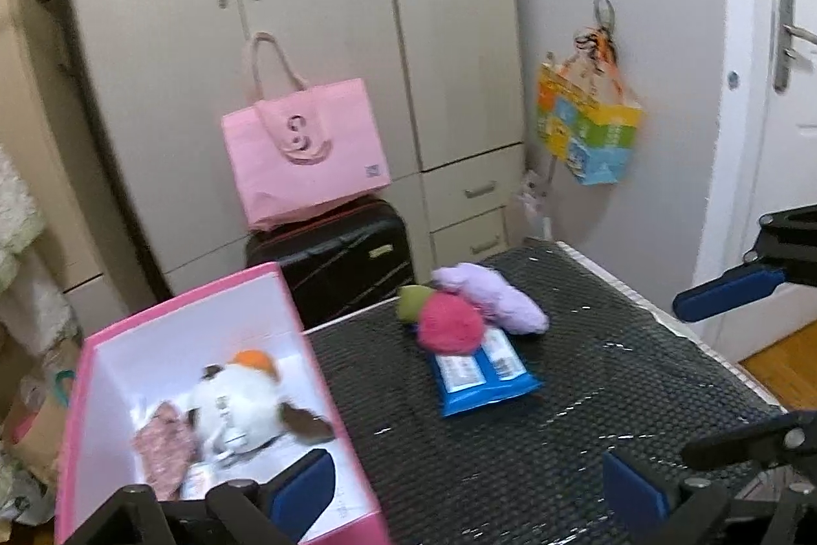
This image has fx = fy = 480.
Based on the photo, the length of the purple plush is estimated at 11cm.
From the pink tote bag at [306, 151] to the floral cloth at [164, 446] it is 76cm.
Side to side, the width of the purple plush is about 4cm.
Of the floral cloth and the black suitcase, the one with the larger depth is the black suitcase.
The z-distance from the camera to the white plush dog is 35cm.
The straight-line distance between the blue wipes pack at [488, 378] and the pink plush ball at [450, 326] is 6cm.
